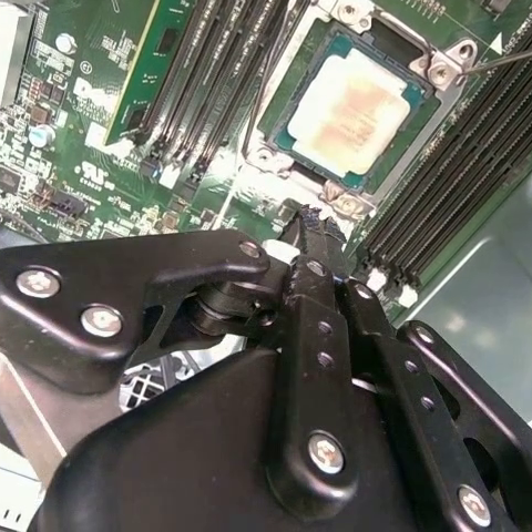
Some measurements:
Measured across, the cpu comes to 4.4 cm.
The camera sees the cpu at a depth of 19.0 cm.
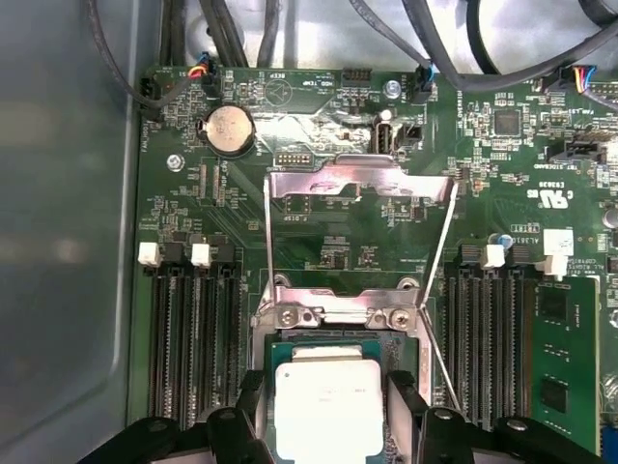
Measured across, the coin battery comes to 2.3 cm.
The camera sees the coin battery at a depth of 16.3 cm.
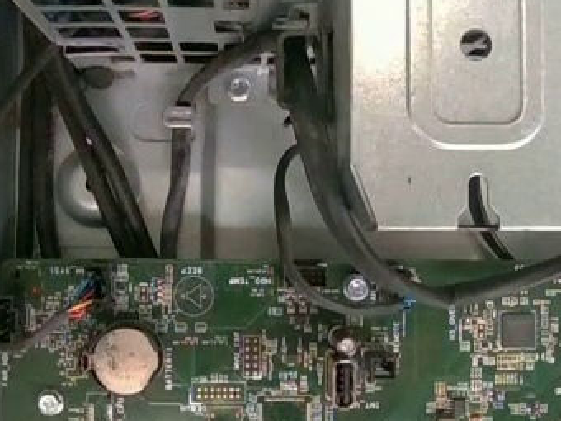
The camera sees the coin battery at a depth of 19.6 cm.
